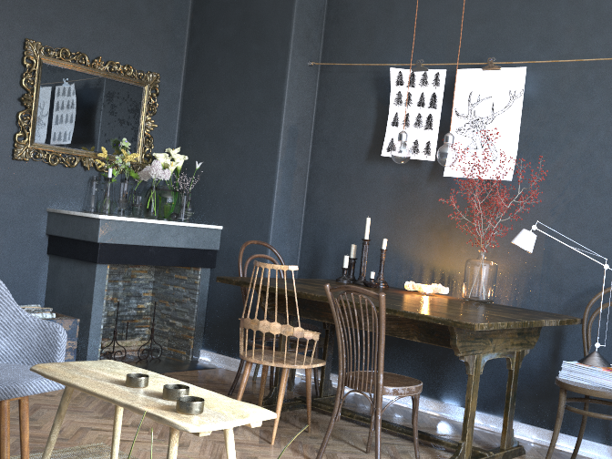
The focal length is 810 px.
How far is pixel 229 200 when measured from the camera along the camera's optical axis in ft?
18.8

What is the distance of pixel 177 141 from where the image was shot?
617 centimetres

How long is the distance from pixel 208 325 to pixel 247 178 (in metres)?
1.09

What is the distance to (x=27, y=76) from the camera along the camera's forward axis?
5235 mm

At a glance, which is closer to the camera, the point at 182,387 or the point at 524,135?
the point at 182,387

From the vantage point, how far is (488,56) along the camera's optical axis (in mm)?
4743

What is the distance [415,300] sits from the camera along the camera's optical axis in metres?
4.09

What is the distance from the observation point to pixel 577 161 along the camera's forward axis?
4324mm

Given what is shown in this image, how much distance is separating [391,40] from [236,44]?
1191 millimetres

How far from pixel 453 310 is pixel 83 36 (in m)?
3.26

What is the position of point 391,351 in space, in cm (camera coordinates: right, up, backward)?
(54, -77, -508)

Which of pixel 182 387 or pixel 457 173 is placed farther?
pixel 457 173

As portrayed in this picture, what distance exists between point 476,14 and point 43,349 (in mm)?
3160

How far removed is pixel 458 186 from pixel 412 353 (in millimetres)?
1075

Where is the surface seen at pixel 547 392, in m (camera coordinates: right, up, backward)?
(1.33, -0.90, -4.35)

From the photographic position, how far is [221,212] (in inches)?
228

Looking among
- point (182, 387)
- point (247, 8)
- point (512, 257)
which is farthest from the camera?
point (247, 8)

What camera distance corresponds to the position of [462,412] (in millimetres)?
4676

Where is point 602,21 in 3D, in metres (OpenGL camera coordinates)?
(1.60, 1.12, -4.28)

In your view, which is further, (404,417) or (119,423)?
(404,417)

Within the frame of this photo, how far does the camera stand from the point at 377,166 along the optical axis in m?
5.25

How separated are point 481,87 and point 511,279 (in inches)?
44.2

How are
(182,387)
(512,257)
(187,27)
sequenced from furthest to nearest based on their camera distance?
(187,27) → (512,257) → (182,387)
